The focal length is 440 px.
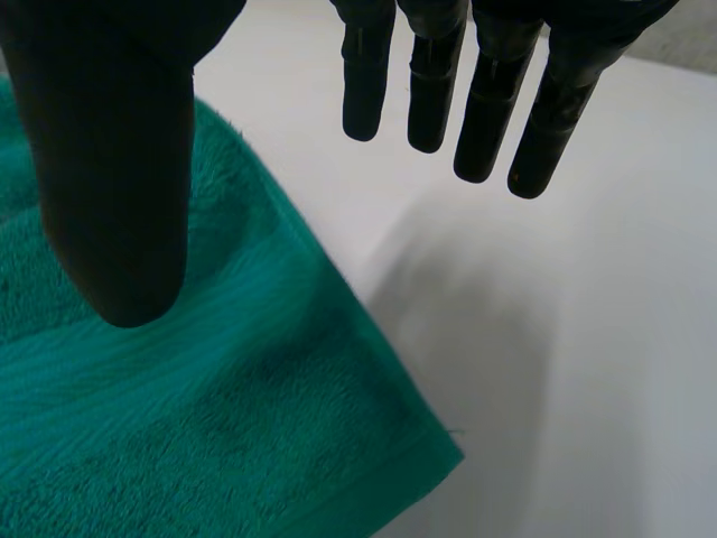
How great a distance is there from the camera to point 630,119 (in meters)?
0.46

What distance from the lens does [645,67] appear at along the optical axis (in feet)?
1.73

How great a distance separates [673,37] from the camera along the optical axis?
518mm

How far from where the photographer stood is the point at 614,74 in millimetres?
519

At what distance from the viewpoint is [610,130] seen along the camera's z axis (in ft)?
1.47
